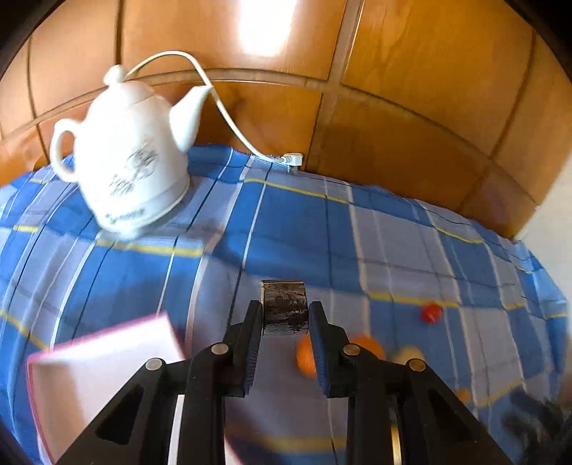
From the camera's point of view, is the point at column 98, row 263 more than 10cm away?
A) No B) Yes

B

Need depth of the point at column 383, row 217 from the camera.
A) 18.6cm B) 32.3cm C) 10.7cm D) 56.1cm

B

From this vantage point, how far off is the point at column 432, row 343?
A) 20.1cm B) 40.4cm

A

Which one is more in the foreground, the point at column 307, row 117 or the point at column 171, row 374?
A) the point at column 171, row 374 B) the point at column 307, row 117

A

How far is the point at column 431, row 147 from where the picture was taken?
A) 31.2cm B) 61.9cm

A

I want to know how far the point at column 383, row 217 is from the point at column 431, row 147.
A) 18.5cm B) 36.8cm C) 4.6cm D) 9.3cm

A

